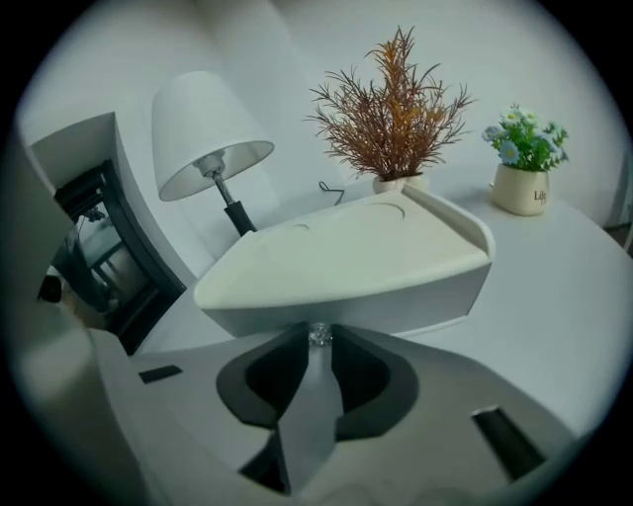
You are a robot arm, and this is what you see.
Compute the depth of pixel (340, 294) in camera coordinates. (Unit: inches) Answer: 3.3 in
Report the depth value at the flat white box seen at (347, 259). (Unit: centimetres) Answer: 9.8 cm
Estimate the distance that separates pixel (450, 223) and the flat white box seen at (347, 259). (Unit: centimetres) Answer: 8.1 cm
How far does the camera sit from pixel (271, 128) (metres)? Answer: 0.601 m
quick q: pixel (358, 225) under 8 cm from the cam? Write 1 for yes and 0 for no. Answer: 0
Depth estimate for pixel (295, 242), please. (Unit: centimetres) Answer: 14.5 cm
